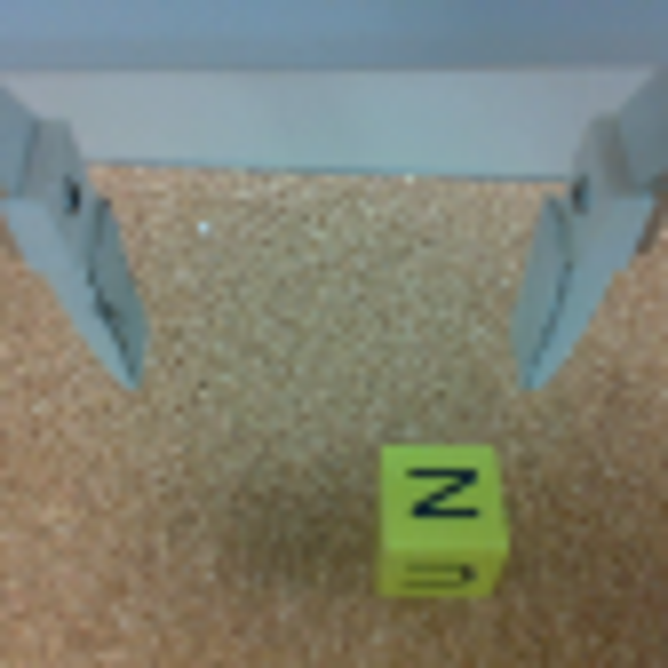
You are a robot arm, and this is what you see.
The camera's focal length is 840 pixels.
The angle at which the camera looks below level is 53 degrees.
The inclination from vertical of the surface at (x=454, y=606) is 90 degrees.
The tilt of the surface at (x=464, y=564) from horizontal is 87 degrees.
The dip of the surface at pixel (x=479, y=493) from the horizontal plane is 3 degrees.
